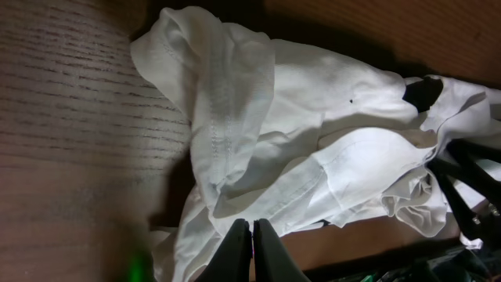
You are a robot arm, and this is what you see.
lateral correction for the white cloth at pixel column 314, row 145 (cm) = right: 4.0
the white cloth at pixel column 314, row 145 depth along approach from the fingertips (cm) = 7.4
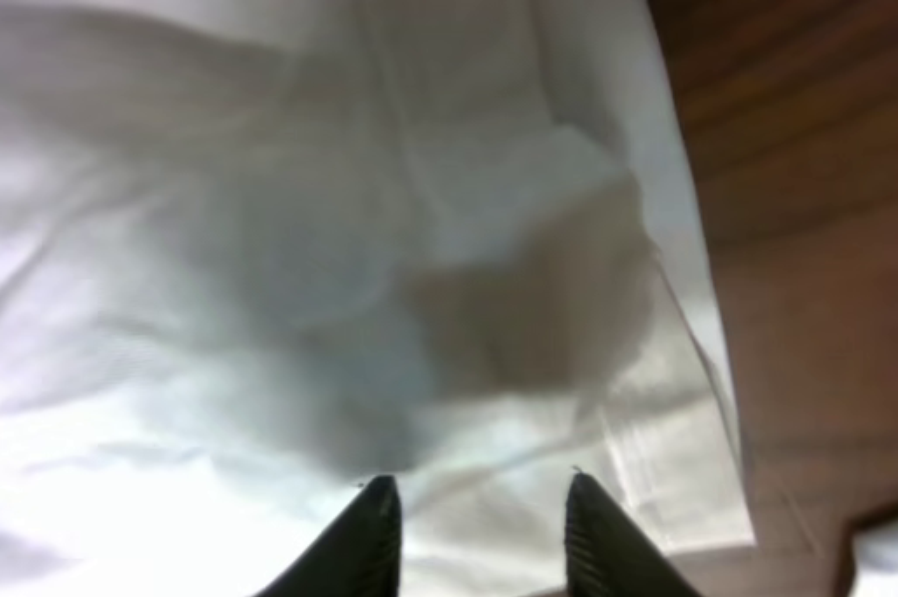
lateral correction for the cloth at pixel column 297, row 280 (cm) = left: 3.7
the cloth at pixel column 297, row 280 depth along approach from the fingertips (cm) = 3.3
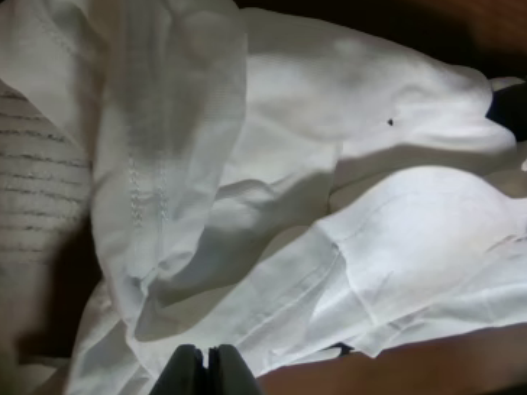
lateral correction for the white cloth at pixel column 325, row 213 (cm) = right: 4.2
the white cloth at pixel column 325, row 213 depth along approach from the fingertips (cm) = 7.8
